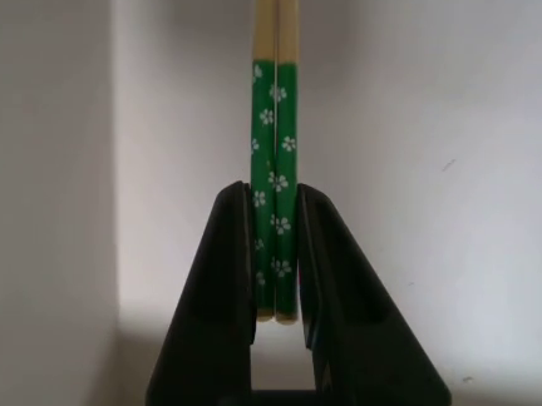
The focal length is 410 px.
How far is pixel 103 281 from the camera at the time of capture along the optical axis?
0.813ft

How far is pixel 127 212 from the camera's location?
255mm

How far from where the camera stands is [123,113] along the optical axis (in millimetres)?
235

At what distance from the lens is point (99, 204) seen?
23.3 cm

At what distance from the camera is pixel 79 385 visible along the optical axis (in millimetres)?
229

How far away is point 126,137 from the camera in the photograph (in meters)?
0.239

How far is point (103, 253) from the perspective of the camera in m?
0.244

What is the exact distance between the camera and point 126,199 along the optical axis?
0.253 metres

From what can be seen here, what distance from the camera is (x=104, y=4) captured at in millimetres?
208
